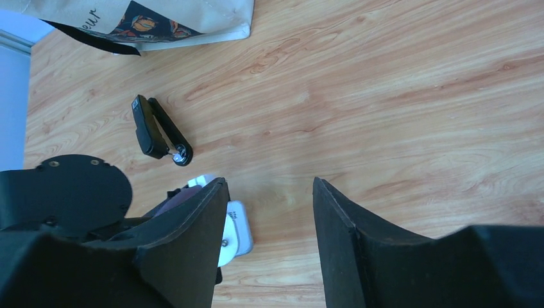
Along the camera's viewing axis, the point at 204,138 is 16.7 inches out.
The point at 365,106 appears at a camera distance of 12.5 inches.
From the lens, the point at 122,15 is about 12.6 inches away.
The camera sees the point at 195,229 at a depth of 3.6 inches.
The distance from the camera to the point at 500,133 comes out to 10.0 inches.
